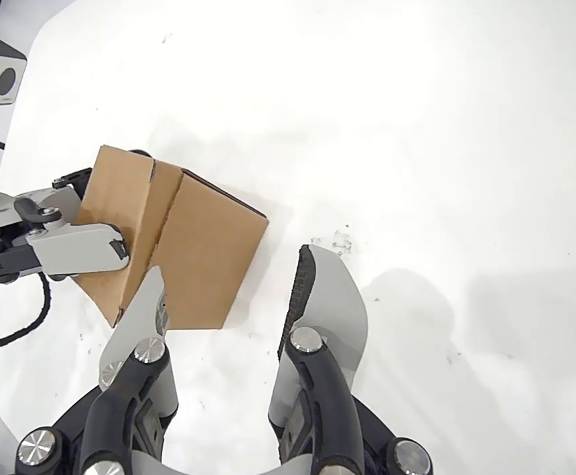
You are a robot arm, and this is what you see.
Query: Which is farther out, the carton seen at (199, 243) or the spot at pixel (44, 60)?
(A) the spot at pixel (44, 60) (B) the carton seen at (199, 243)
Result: A
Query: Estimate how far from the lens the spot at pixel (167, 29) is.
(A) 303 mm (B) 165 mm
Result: A
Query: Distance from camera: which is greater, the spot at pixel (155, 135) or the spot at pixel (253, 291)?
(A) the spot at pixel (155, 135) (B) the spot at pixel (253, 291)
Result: A
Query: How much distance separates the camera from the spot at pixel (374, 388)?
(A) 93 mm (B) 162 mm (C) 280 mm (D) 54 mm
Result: B
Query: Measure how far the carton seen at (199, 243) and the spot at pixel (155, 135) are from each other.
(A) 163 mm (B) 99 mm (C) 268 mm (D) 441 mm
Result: A
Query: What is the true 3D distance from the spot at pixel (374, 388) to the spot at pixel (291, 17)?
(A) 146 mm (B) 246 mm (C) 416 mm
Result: B
